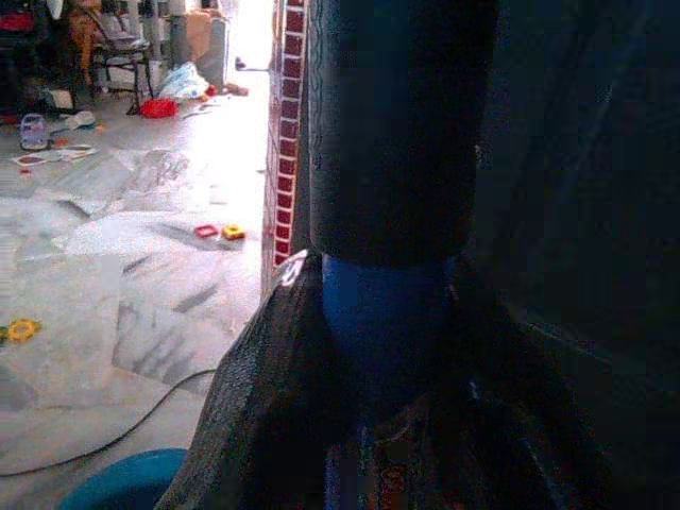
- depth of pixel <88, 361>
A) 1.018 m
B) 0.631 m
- A) 1.018 m
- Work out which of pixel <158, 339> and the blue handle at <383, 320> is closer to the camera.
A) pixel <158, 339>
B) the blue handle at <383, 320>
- B) the blue handle at <383, 320>
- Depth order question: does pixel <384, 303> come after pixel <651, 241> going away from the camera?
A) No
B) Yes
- A) No
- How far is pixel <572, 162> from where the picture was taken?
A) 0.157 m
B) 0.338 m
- B) 0.338 m
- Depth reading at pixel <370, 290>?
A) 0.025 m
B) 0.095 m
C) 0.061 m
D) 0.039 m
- C) 0.061 m
